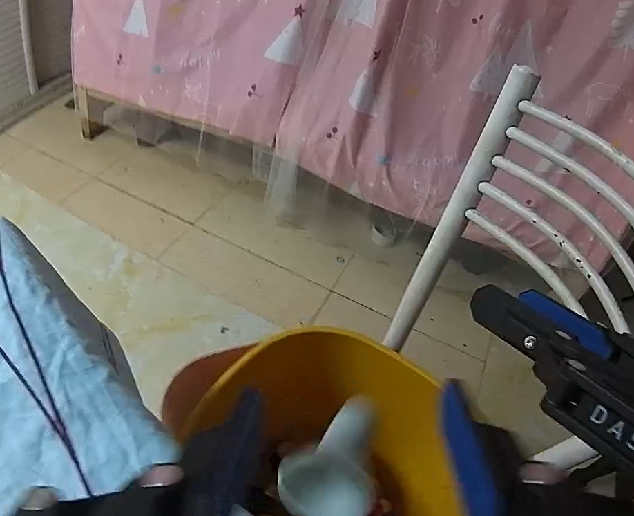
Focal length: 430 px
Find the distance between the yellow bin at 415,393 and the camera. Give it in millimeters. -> 345 mm
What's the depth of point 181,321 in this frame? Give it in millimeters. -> 1083 mm
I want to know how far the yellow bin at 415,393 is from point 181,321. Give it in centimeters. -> 86.3 cm
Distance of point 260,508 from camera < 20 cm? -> no
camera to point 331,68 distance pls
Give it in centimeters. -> 106.4 cm
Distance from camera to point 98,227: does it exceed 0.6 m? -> yes
